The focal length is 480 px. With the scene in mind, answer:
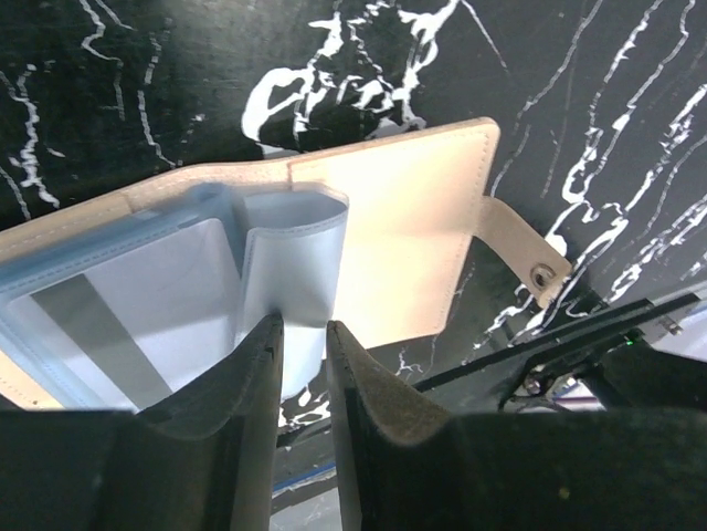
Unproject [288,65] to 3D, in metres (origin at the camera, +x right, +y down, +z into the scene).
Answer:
(-0.016, -0.048, 0.113)

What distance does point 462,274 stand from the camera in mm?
229

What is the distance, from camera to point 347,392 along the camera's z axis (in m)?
0.09

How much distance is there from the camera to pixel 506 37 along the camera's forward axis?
0.14 metres

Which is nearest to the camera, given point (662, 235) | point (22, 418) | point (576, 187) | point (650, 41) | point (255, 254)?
point (22, 418)

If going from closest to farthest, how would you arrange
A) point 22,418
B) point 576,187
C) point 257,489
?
point 22,418, point 257,489, point 576,187

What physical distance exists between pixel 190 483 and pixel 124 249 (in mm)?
79

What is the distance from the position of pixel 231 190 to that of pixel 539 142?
0.391ft

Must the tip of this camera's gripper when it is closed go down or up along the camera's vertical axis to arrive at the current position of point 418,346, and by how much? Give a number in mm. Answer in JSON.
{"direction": "down", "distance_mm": 26}

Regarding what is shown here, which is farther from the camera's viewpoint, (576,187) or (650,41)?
(576,187)

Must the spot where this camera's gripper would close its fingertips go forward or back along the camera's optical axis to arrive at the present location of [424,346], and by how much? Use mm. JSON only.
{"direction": "forward", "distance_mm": 123}

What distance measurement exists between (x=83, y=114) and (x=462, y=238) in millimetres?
127

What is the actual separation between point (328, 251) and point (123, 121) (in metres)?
0.06

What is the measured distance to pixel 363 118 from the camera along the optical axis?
0.14 m

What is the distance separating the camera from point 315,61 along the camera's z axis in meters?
0.12

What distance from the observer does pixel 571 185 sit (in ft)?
0.71

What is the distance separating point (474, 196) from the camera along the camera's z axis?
15.9 centimetres

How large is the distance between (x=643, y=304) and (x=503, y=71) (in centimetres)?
34.0

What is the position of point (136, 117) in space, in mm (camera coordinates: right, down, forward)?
(-49, -34, 104)

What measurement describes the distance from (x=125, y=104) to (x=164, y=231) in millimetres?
30

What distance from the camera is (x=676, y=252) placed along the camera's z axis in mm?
349

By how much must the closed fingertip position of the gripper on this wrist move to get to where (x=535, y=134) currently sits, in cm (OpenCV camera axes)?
(8.1, -6.6, 2.9)

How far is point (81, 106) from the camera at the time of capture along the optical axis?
9.7 cm

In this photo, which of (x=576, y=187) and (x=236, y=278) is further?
(x=576, y=187)

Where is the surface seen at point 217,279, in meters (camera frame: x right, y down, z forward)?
(-0.039, 0.004, 0.133)

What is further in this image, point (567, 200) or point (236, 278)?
point (567, 200)

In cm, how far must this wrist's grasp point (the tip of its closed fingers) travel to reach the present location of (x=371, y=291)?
4.0
